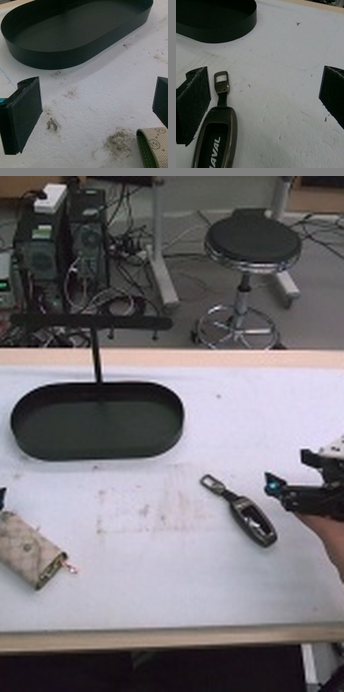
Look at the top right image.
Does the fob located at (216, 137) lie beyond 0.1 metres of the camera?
yes
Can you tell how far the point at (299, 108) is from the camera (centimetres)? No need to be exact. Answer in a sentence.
The point at (299, 108) is at a depth of 19 centimetres.
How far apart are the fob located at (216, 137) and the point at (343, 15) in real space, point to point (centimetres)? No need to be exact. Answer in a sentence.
As the crow flies, the fob located at (216, 137) to the point at (343, 15) is 35 centimetres.
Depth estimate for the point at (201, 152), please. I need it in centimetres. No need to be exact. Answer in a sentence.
The point at (201, 152) sits 15 centimetres from the camera.
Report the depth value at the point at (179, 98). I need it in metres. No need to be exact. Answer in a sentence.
The z-distance from the camera to the point at (179, 98) is 0.07 metres.
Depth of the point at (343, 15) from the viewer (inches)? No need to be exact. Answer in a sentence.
The estimated depth of the point at (343, 15) from the camera is 13 inches.
